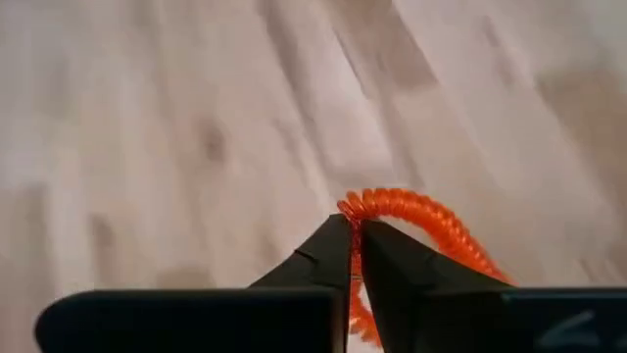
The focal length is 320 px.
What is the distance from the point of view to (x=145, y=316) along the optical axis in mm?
35

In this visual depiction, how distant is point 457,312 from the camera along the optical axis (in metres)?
0.044

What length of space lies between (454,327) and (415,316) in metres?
0.013

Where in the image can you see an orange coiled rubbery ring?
(421,218)

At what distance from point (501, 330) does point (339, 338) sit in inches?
0.74

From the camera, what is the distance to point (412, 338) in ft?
0.194

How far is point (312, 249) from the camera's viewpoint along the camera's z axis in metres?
0.078

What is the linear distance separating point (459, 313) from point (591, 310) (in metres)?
0.014

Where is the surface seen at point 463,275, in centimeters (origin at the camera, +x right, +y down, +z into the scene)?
(2.9, 1.9, 6.4)

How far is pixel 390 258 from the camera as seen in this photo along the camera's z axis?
0.072 metres

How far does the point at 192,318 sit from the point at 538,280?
0.184 meters

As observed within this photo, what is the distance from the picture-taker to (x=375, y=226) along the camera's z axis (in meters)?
0.093

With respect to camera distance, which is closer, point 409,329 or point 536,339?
point 536,339

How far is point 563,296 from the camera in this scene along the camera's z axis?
3.5cm

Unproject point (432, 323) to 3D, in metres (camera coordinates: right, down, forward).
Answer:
(0.018, 0.023, 0.051)

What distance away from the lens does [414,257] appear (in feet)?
0.236

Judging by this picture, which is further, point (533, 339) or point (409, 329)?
point (409, 329)
